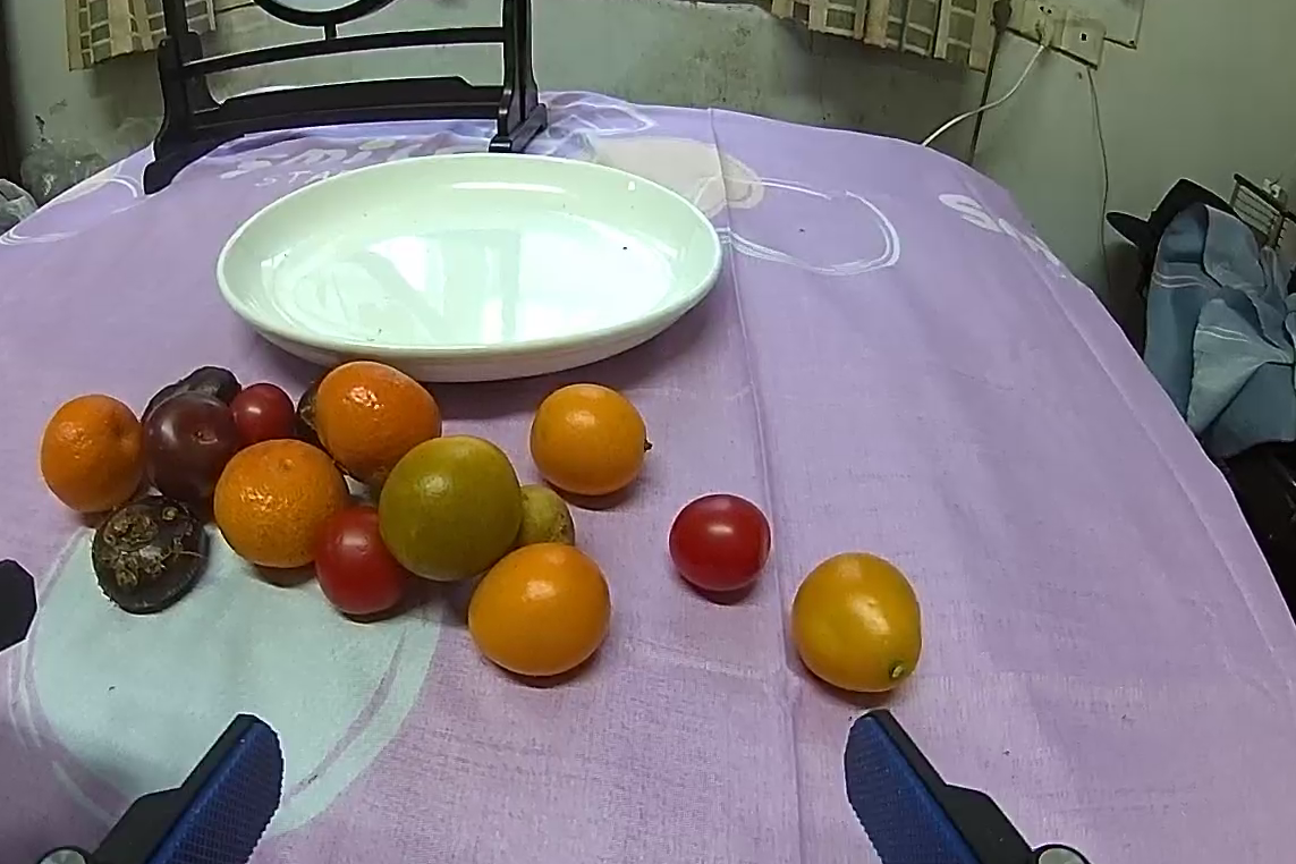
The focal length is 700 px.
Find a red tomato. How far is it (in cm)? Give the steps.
Pixel: (364, 581)
Edge pixels: (333, 517), (380, 613)
Span in the image = √((380 − 333)² + (613 − 517)²) = 107 px
Physical span ≈ 3.2 cm
Depth = focal length × physical span / span in the image = 700 × 3.2 / 107 = 20.9 cm
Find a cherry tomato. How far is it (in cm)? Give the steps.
Pixel: (717, 534)
Edge pixels: (669, 543), (770, 543)
Span in the image = 770 − 669 = 101 px
Physical span ≈ 3.1 cm
Depth = focal length × physical span / span in the image = 700 × 3.1 / 101 = 21.5 cm
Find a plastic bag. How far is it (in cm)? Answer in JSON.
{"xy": [10, 202], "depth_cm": 87.4}
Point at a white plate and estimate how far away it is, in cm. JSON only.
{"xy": [446, 269], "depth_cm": 35.3}
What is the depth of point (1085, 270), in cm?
101.7
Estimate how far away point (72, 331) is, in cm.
33.0
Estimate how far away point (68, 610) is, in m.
0.199
